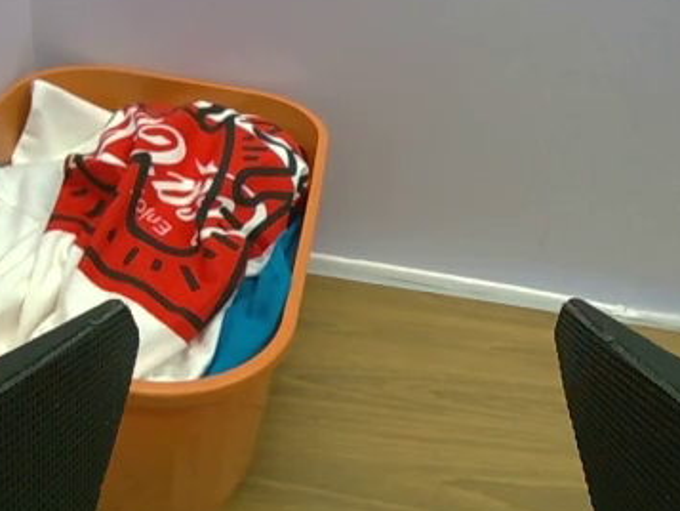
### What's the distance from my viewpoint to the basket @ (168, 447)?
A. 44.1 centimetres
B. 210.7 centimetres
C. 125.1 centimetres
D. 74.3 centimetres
A

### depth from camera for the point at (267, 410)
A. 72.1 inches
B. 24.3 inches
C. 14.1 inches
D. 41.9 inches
B

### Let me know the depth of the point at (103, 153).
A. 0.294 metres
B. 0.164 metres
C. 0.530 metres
C

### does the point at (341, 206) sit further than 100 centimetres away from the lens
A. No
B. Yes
A

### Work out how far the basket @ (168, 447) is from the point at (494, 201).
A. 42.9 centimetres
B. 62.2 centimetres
A

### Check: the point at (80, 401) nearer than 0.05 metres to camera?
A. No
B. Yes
A

